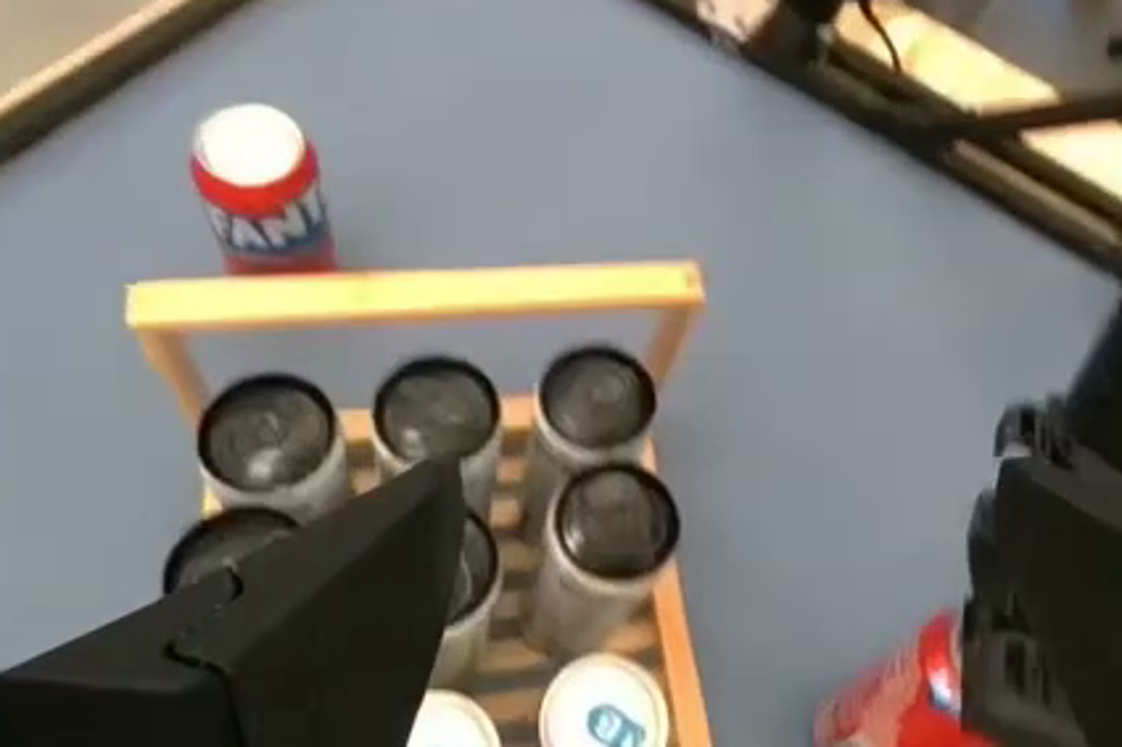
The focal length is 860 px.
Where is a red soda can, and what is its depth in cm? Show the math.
Position in the image: (254, 154)
Edges: (206, 202), (317, 181)
Size in pixels = sqrt((317 - 206)^2 + (202 - 181)^2) = 113 px
Actual size: about 5.9 cm
Depth = focal length * actual size / size in pixels = 860 * 5.9 / 113 = 44.9 cm
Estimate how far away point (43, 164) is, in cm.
55.6
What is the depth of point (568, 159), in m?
0.67
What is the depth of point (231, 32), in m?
0.66
